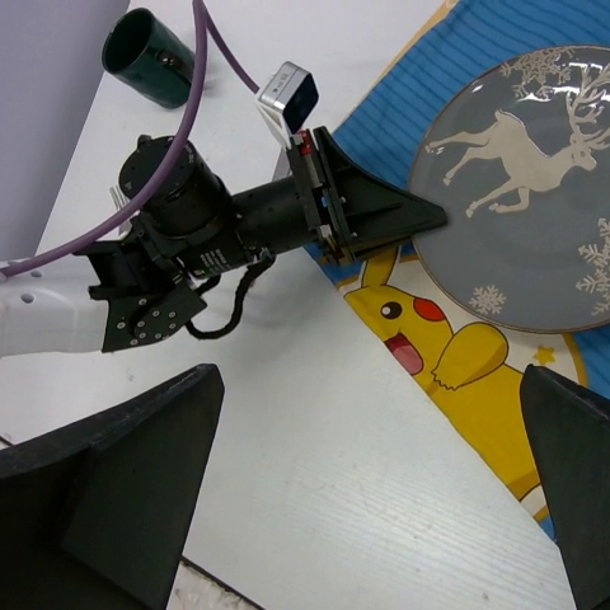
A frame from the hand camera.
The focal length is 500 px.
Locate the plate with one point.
[576, 191]

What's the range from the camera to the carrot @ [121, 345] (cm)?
I can't see the carrot here.

